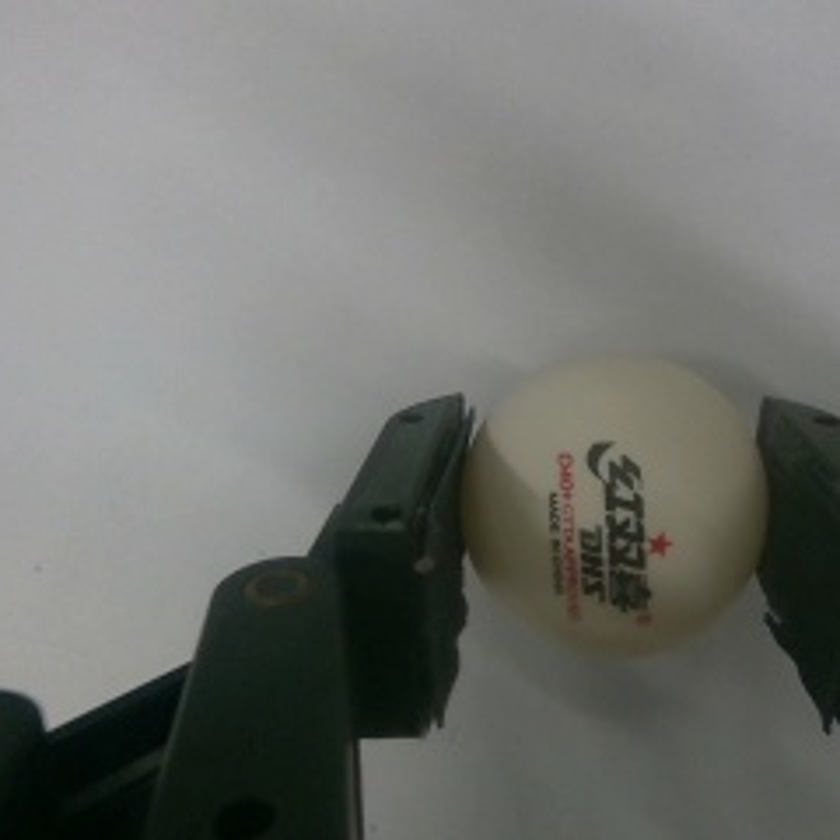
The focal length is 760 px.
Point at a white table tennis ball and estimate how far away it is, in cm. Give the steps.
Pixel: (614, 488)
Edge pixels: (614, 358), (614, 652)
Span in the image = 652 − 358 = 294 px
Real span ≈ 3.0 cm
Depth = focal length × real span / span in the image = 760 × 3.0 / 294 = 7.8 cm
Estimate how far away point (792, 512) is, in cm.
7.8
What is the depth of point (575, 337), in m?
0.129
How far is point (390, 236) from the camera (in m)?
0.130
